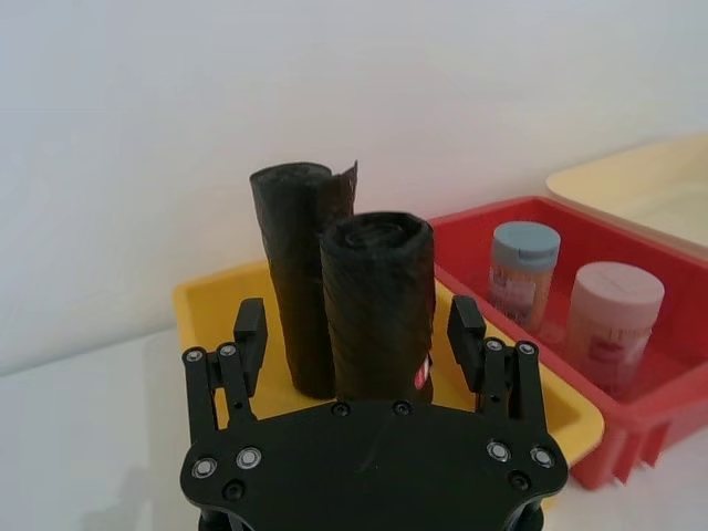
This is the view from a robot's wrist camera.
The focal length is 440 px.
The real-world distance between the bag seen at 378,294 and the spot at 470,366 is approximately 4 cm.
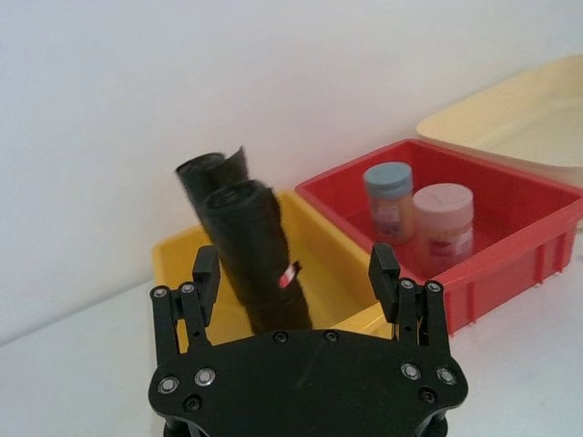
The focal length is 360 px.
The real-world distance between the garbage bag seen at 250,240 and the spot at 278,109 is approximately 28 cm.
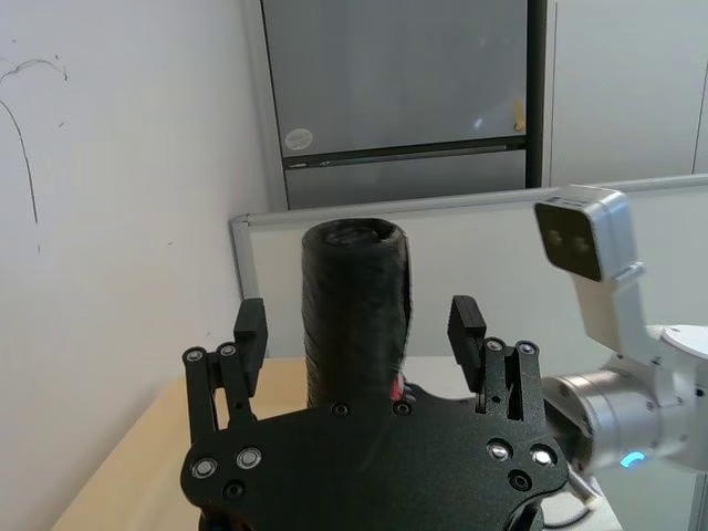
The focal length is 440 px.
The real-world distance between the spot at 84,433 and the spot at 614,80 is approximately 110 cm.
